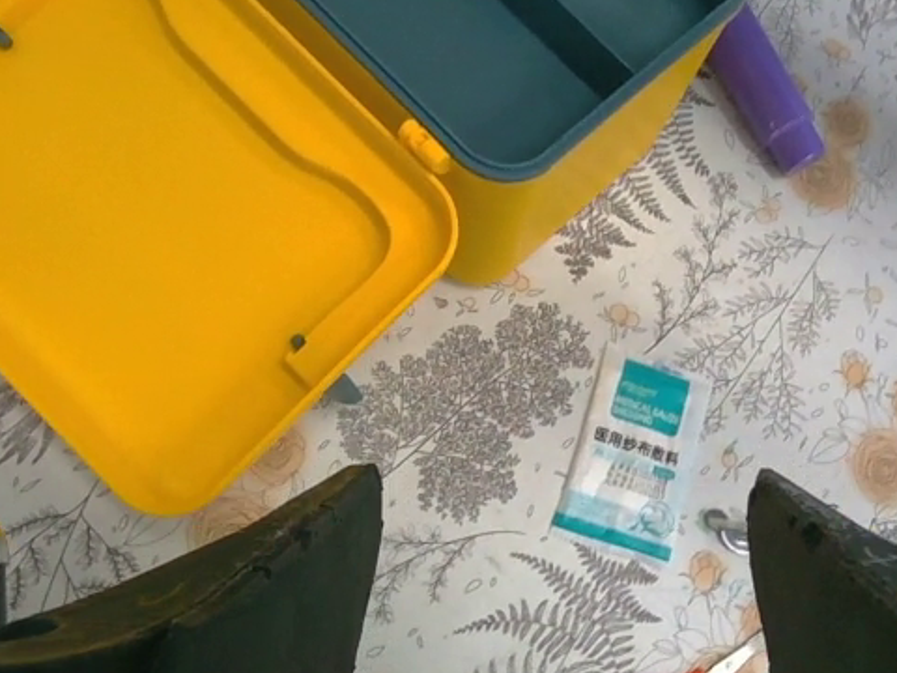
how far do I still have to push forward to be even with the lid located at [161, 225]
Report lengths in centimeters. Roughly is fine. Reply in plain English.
Along the tool axis, the lid located at [161, 225] sits beyond the tool tip by 16 centimeters.
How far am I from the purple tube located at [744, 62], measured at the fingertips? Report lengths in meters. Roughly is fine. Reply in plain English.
Right now, the purple tube located at [744, 62] is 0.37 meters from the gripper tips.
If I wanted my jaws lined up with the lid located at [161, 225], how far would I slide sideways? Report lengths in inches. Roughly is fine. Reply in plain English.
To be in line with the lid located at [161, 225], the fingertips should slide 6 inches to the left.
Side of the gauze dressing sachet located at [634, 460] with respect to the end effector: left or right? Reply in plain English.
To reach the gauze dressing sachet located at [634, 460], the hand has to go right.
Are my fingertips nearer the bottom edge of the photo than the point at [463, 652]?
No.
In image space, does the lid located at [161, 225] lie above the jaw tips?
Yes.
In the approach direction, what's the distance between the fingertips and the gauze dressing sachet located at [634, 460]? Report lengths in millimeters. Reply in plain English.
The axial distance from the jaws to the gauze dressing sachet located at [634, 460] is 146 millimeters.
